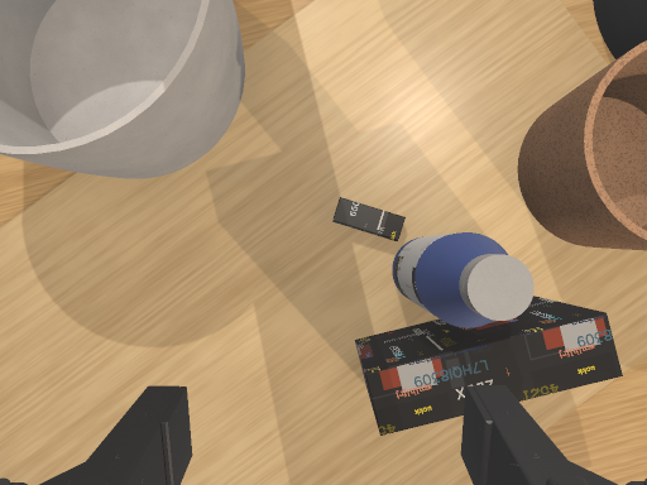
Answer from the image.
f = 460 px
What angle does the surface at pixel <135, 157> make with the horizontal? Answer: 88°
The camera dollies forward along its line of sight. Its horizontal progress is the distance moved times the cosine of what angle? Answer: 89°
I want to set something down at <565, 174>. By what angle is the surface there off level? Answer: 89°
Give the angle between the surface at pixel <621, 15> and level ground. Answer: 84°
